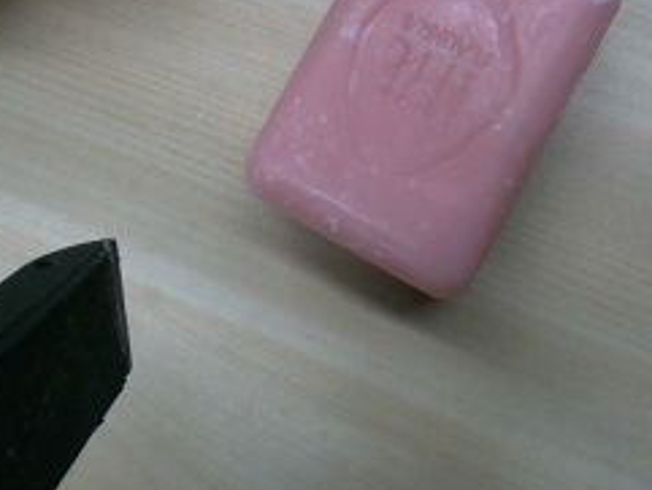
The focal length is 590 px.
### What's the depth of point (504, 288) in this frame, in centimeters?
14.3 cm

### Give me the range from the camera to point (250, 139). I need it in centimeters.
15.2 cm

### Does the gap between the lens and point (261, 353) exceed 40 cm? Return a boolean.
false

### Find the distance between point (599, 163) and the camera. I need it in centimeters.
13.9 cm

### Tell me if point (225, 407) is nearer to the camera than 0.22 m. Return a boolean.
true

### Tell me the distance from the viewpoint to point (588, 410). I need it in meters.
0.140 m

